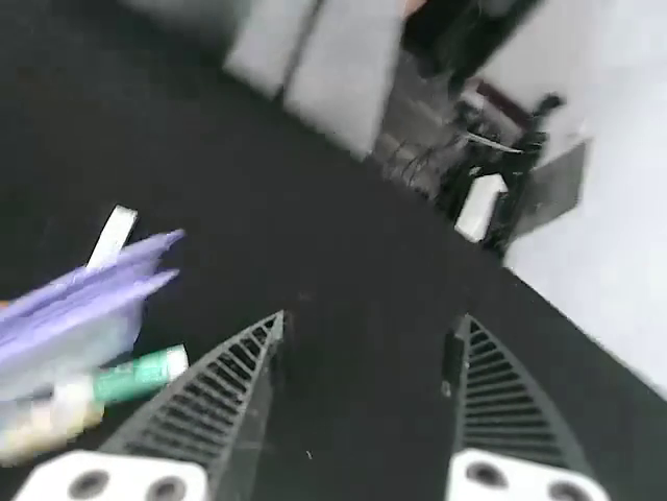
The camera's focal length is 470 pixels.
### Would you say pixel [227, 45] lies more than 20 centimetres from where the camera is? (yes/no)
Yes

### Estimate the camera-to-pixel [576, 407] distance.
46.8 centimetres

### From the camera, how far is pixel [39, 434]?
31.1 centimetres

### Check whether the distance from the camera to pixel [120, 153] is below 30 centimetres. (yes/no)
No

